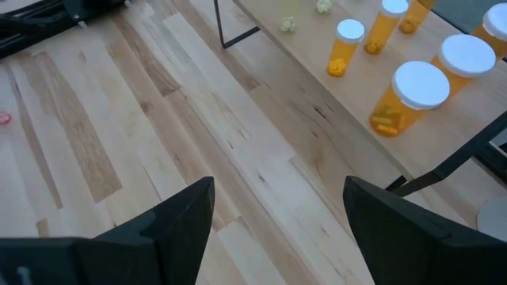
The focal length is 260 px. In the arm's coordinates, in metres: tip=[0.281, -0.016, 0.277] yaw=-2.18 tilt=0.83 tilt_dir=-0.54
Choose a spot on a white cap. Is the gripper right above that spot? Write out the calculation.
White cap: pixel (421, 86)
Spot straight below the gripper: (279, 247)
Offset right in the image ≈ 0.121 m
Offset up in the image ≈ 0.105 m
Image right, in the arm's axes = (cos(yaw), sin(yaw)) = (cos(-2.18), sin(-2.18)) = (-0.572, -0.820)
Image up, in the arm's axes = (-sin(yaw), cos(yaw)) = (0.820, -0.572)
Move = offset right × image right + offset up × image up = 0.121 × (-0.572, -0.820) + 0.105 × (0.820, -0.572) = (0.017, -0.159) m
Goal = tip + move = (0.281, -0.016) + (0.017, -0.159) = (0.298, -0.175) m
Distance to move = √(0.017² + (-0.159)²) = 0.160 m
Lined up (within 0.02 m)? 0.160 ≥ 0.02, so no
